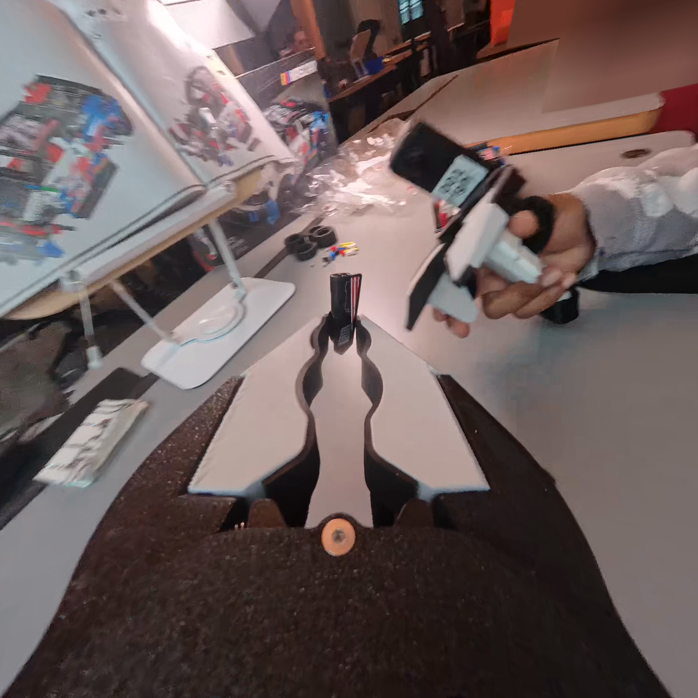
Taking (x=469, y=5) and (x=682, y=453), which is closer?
(x=682, y=453)

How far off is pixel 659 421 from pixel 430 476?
24.1cm

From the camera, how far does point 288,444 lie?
0.073 metres

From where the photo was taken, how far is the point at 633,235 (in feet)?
0.801

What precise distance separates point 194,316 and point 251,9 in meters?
0.582

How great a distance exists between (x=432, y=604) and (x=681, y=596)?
0.207m

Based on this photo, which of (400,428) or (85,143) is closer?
(400,428)

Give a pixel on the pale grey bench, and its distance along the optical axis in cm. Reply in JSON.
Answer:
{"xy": [528, 414], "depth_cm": 23.3}

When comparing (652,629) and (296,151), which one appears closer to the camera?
(652,629)

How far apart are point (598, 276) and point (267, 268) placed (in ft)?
1.611

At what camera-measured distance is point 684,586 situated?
0.150 m

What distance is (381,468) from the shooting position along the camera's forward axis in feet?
0.232

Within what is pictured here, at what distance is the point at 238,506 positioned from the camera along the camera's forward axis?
0.199 feet

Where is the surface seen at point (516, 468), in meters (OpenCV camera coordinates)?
(0.039, 0.028, 0.068)

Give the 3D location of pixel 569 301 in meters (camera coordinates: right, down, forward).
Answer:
(0.193, -0.042, 0.257)

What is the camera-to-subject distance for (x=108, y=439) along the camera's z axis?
1.109 feet

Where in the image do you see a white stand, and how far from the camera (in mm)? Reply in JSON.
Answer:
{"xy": [263, 297], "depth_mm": 479}

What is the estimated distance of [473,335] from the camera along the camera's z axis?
0.999 feet

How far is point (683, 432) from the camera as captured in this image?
19.5 centimetres
